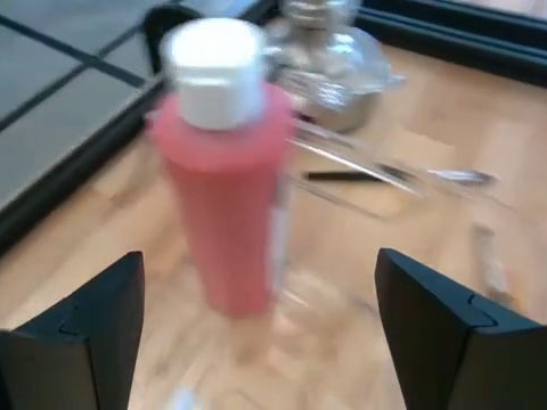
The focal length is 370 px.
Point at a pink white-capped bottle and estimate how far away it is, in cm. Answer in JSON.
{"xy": [221, 129], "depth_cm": 12.0}
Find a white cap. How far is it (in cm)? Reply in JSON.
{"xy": [213, 46], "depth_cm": 10.8}
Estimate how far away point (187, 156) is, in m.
0.12
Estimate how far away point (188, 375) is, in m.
0.21
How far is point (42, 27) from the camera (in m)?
2.13
